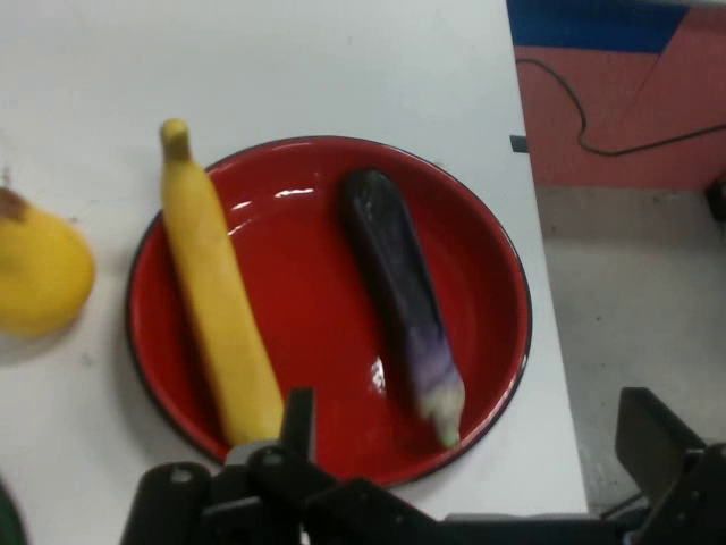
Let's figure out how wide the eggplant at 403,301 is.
37 millimetres
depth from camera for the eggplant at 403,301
421 millimetres
